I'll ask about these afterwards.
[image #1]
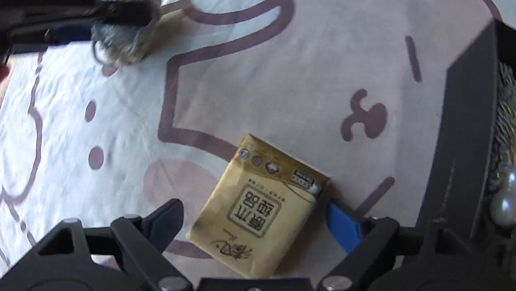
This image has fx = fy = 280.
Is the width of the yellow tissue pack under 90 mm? Yep.
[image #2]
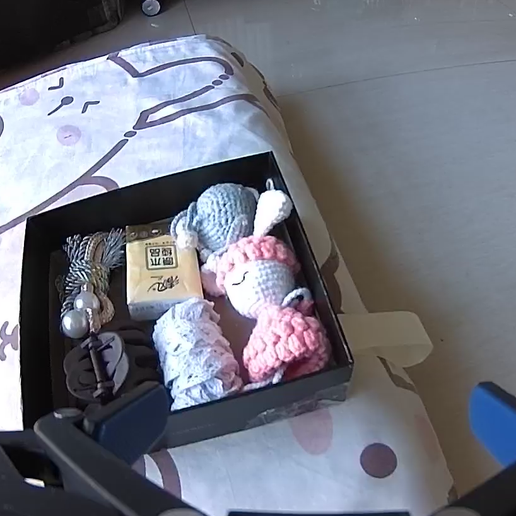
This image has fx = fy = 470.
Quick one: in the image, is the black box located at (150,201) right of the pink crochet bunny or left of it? left
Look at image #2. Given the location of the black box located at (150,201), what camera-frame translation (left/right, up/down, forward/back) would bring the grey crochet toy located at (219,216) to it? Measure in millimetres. left 60 / up 15 / forward 18
